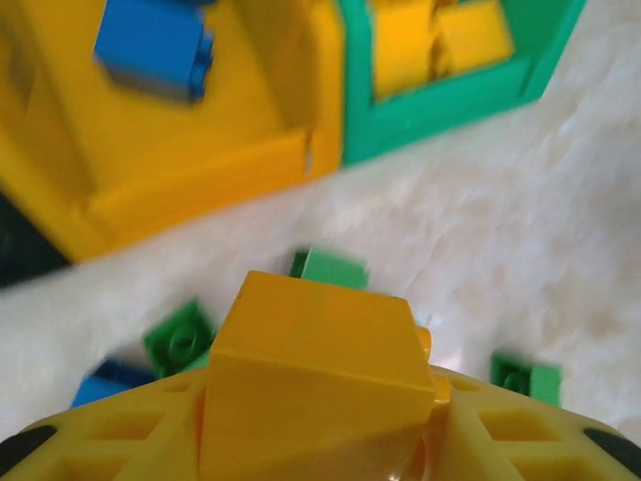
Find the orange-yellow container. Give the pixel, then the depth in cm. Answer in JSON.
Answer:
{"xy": [190, 180], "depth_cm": 15.8}

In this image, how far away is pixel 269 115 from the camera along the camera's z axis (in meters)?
0.205

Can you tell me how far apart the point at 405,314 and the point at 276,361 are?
33 mm

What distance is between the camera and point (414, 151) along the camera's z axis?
228 millimetres

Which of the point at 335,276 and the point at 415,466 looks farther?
the point at 335,276

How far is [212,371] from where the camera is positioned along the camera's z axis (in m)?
0.068

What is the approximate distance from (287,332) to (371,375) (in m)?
0.017

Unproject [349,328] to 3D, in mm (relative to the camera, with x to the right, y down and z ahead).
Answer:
(7, 17, 79)

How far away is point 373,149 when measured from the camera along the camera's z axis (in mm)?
182

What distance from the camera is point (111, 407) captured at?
0.071 metres

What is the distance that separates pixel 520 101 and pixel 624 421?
8.70 inches

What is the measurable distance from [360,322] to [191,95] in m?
0.148

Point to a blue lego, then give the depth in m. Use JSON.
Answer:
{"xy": [155, 45], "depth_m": 0.164}

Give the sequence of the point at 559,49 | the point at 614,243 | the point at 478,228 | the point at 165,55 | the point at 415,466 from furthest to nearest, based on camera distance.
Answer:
1. the point at 614,243
2. the point at 478,228
3. the point at 559,49
4. the point at 165,55
5. the point at 415,466

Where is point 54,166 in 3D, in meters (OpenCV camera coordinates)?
(-0.094, -0.028, 0.142)

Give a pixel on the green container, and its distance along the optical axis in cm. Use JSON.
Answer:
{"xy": [441, 105], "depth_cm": 18.6}

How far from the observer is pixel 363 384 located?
68 millimetres

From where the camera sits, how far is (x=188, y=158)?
196mm

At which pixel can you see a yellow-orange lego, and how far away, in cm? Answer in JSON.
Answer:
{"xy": [315, 351], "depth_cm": 7.2}

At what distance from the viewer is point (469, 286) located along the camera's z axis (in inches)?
9.23

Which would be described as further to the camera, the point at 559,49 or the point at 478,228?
the point at 478,228
